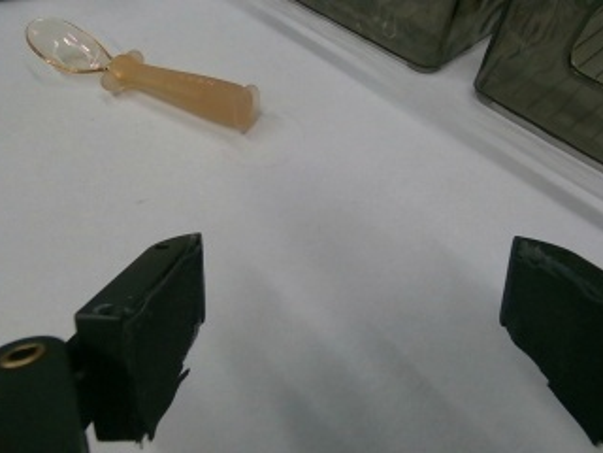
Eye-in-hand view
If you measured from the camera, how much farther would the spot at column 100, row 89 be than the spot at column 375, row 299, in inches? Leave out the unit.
2.8
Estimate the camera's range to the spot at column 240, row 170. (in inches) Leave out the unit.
6.9
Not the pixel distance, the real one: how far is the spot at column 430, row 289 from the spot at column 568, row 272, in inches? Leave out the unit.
2.6
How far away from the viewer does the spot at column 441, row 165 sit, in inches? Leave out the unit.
6.9
